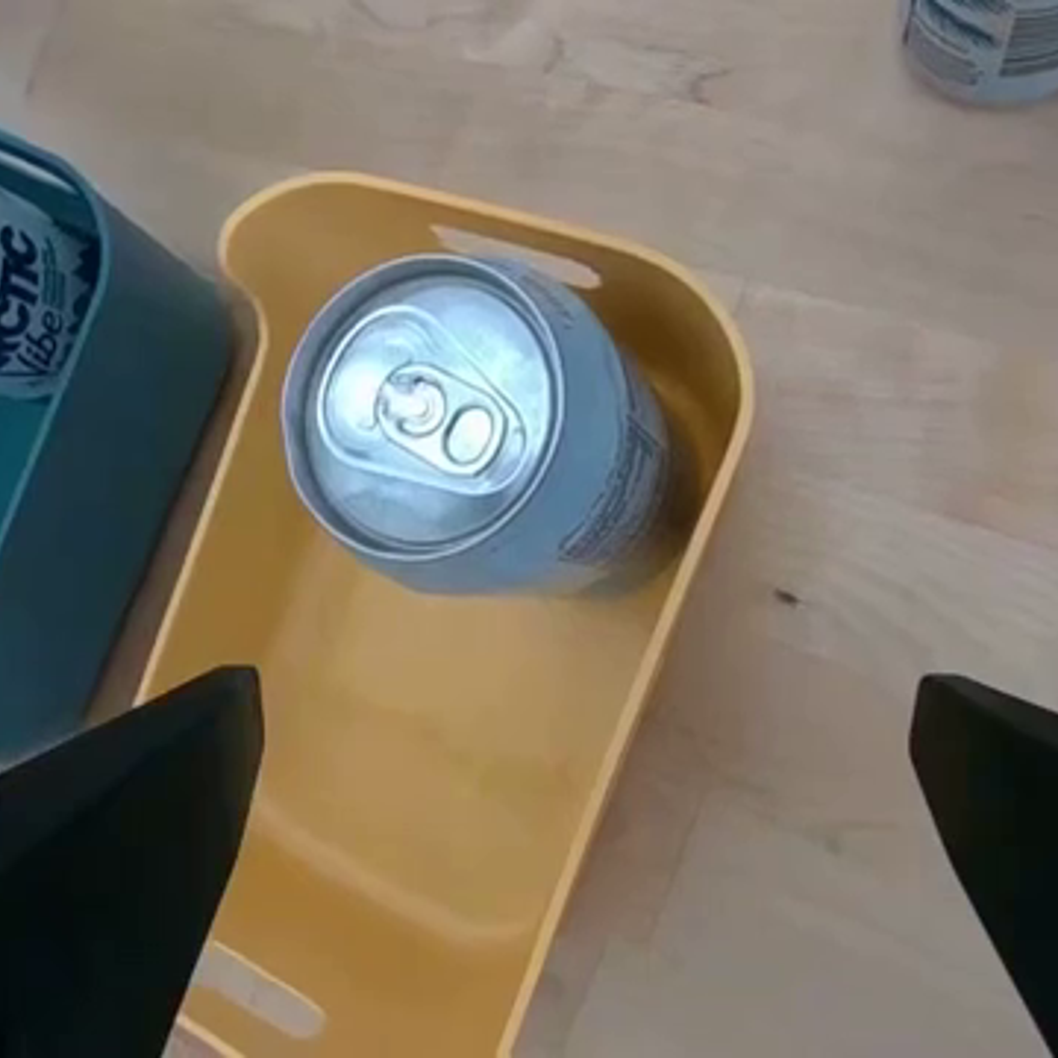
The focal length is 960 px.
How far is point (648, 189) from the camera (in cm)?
28.7
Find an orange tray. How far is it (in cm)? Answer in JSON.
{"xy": [454, 703], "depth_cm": 29.2}
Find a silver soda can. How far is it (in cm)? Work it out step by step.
Position in the image: (474, 427)
Edge pixels: (476, 260), (476, 592)
Apparent size = 592 − 260 = 332 px
Real size ≈ 5.9 cm
Depth = focal length × real size / apparent size = 960 × 5.9 / 332 = 17.1 cm
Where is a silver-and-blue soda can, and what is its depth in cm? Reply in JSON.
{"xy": [997, 48], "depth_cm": 22.6}
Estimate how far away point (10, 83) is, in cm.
38.2
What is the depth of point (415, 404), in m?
0.17
